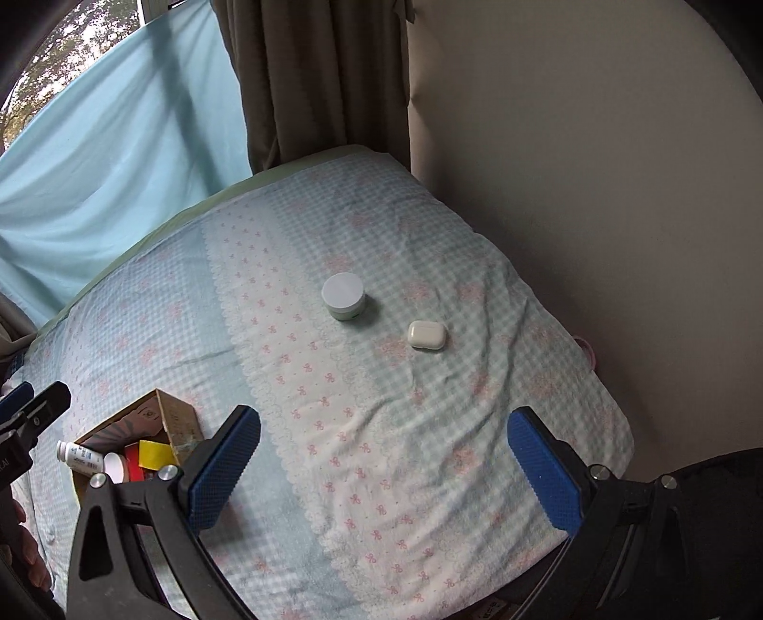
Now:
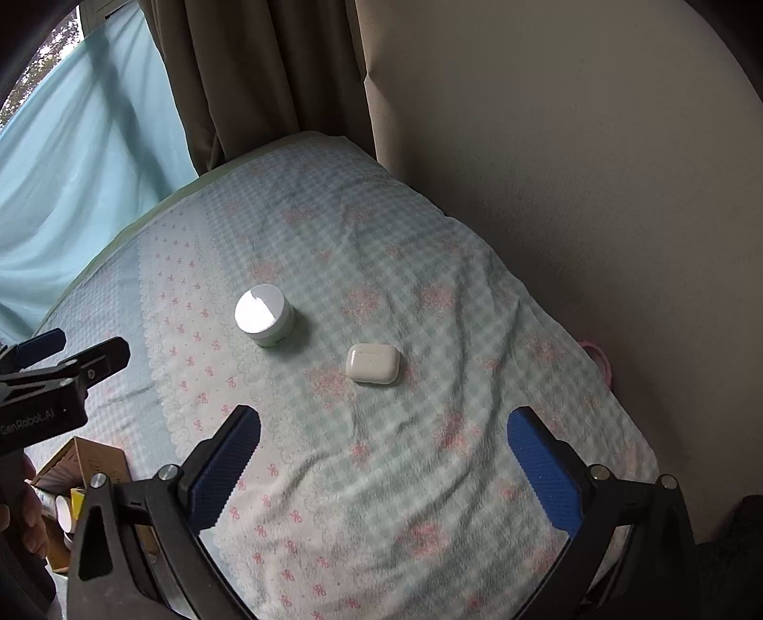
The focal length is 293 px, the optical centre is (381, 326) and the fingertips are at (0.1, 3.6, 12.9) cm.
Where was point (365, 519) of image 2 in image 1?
[420, 446]
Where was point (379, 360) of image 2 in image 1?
[432, 332]
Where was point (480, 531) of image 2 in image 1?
[501, 456]
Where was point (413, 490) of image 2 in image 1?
[455, 424]
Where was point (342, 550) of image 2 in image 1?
[401, 472]
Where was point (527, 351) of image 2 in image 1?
[532, 334]
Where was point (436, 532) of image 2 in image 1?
[471, 456]
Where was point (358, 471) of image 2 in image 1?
[416, 411]
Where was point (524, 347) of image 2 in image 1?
[530, 331]
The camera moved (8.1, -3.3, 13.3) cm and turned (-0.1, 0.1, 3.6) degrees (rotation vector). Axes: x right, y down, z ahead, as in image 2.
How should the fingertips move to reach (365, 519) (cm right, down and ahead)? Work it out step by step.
Same point in image 1: (420, 446)
Lens distortion: too large to triangulate
Depth ≈ 25.1 cm
Right of the camera ≈ -1.7 cm
Down from the camera ≈ 19.8 cm
Offset = (right, down, depth) - fingertips = (-1.7, 19.8, 25.1) - (0.1, 3.6, 12.9) = (-1.8, 16.2, 12.2) cm
Is that point where the fingertips would close? no
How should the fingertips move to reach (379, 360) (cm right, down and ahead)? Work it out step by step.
Same point in image 1: (432, 332)
Lens distortion: small
Corrected for the turn = (432, 332) rotated by (0.1, -0.1, -3.6) degrees = (432, 328)
Disparity in x = 432 - 379 = 53 px
Pixels from centre = 432 - 381 = 51 px
Depth = (focal length · move right - pixels from centre · move ahead) / disparity = (293 · 8.1 - 51 · 13.3) / 53 = (2373.3 - 678.3) / 53 = 1695 / 53 = 32.0 cm
Right of the camera = (x - centre x) · depth / focal length = (379 - 381) · 32.0 / 293 = -0.2 cm
Down from the camera = (y - centre y) · depth / focal length = (360 - 326) · 32.0 / 293 = 3.7 cm
Offset = (right, down, depth) - fingertips = (-0.2, 3.7, 32.0) - (0.1, 3.6, 12.9) = (-0.3, 0.1, 19.1) cm
Is that point where the fingertips would close? no
